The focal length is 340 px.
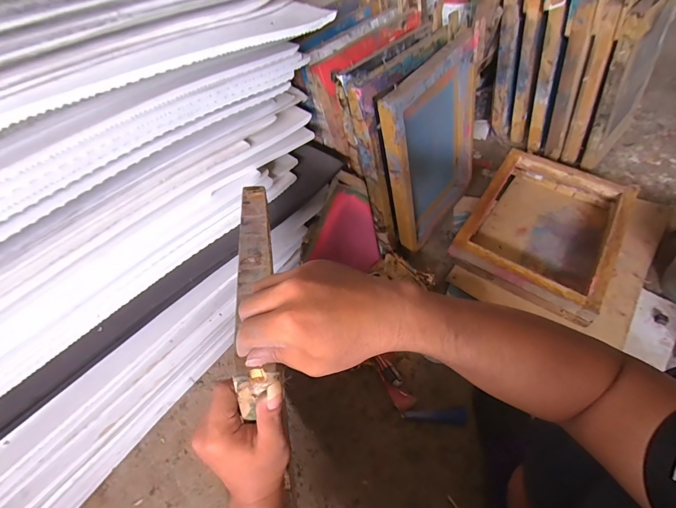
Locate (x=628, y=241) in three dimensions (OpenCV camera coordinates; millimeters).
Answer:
(768, -33, 894)

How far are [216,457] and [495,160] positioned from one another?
4.108 feet

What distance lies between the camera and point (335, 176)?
0.81 meters

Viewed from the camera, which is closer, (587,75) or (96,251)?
(96,251)

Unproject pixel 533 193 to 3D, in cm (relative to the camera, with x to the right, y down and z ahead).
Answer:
(60.8, -18.6, 104.8)

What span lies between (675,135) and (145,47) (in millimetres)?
1526

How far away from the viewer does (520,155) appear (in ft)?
3.40

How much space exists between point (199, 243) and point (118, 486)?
527 mm

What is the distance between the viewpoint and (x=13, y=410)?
52.5cm

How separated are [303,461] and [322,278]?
23.70 inches

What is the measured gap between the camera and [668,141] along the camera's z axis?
3.614 ft

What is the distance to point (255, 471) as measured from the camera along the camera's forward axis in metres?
0.30

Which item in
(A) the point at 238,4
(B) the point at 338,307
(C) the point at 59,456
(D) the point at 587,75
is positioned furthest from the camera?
(D) the point at 587,75

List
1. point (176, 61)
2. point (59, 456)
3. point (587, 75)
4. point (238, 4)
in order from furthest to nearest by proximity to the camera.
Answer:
point (587, 75)
point (59, 456)
point (238, 4)
point (176, 61)

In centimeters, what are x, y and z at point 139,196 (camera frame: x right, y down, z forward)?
(-31.6, -9.2, 53.9)

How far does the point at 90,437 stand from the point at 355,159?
2.617 ft

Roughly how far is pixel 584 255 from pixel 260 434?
3.091 ft

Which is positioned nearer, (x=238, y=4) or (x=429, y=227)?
(x=238, y=4)

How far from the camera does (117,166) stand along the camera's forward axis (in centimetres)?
46.1

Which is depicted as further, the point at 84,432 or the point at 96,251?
the point at 84,432

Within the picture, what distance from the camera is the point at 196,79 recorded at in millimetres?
493

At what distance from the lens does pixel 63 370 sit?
0.55 m

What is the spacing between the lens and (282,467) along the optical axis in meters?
0.32
